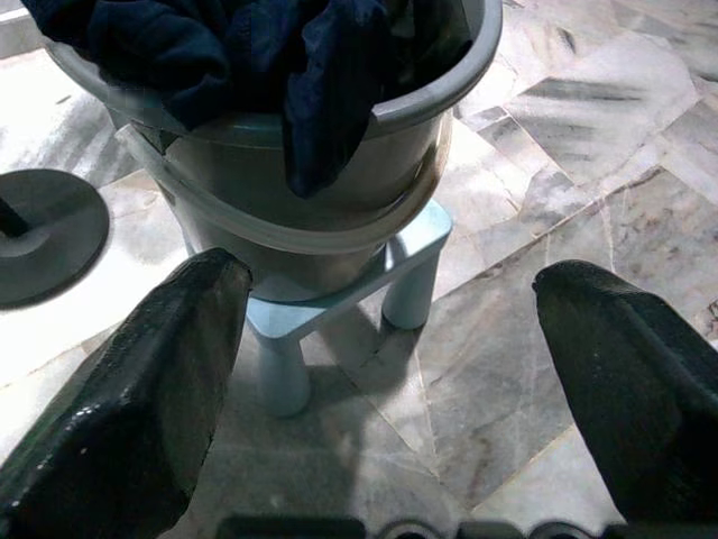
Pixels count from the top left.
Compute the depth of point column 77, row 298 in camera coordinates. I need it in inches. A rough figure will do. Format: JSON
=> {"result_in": 30}
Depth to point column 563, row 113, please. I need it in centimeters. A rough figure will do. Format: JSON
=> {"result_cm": 112}
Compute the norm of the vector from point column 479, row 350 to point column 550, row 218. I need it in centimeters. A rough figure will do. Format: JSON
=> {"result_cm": 35}
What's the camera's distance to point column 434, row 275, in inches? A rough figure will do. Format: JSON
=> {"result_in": 27}
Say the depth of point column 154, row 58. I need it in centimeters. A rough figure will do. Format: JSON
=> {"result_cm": 20}
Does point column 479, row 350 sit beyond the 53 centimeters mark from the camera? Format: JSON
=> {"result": true}
